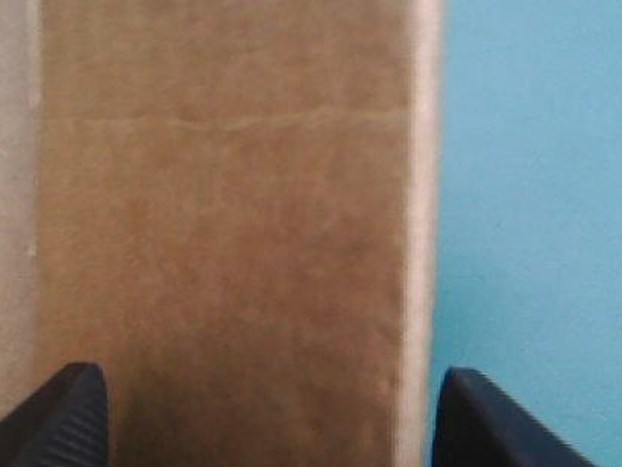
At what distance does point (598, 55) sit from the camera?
182 millimetres

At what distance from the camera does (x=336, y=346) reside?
0.286 ft

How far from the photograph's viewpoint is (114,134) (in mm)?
126

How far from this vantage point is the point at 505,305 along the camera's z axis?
18.6 centimetres

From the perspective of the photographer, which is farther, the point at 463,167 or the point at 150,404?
the point at 463,167

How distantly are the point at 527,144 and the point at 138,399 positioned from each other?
0.366 ft

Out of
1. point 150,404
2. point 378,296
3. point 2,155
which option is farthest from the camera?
point 2,155

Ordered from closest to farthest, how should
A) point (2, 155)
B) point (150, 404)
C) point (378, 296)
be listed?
point (378, 296) < point (150, 404) < point (2, 155)

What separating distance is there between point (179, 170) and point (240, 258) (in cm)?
2.0

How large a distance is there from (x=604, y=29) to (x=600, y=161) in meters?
0.031

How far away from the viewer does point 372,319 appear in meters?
0.083

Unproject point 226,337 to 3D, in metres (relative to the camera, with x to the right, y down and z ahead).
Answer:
(-0.012, 0.014, 0.103)

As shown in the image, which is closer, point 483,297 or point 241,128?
point 241,128

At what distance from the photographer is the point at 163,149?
0.114 m

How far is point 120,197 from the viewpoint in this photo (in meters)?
0.125

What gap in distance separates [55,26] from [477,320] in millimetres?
117

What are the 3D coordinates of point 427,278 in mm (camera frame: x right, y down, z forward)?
(12, 5, 82)

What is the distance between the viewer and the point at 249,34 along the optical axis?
0.098m

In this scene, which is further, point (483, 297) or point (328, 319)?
point (483, 297)

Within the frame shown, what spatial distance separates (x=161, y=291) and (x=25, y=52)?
0.098m

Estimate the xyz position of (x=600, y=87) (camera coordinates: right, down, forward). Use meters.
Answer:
(0.068, -0.035, 0.183)

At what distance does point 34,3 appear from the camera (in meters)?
0.181

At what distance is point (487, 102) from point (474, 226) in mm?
30
